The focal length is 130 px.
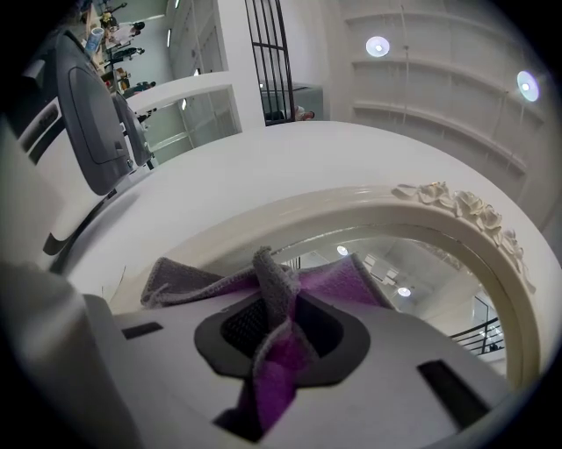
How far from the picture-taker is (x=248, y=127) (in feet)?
6.120

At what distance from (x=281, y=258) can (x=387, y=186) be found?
6.99 inches

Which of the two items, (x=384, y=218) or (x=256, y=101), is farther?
(x=256, y=101)

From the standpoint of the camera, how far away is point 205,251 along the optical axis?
11.3 centimetres

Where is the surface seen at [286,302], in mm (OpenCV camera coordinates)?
(2, 49, 76)

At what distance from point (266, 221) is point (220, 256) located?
55 millimetres

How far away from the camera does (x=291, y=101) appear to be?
2.199m

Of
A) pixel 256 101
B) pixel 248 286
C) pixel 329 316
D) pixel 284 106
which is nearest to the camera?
pixel 329 316

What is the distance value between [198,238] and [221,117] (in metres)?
2.957

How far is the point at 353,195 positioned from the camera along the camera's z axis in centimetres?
15.0

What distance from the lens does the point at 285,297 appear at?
0.076 meters

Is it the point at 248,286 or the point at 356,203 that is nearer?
the point at 248,286

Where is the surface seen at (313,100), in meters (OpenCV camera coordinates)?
(0.808, -3.395, 2.866)

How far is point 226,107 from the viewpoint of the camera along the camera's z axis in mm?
1746

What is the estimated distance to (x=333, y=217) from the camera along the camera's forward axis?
0.460 feet

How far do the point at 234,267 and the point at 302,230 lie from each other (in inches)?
3.09

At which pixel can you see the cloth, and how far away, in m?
[275, 303], 0.078 m

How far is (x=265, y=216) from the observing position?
0.140 meters
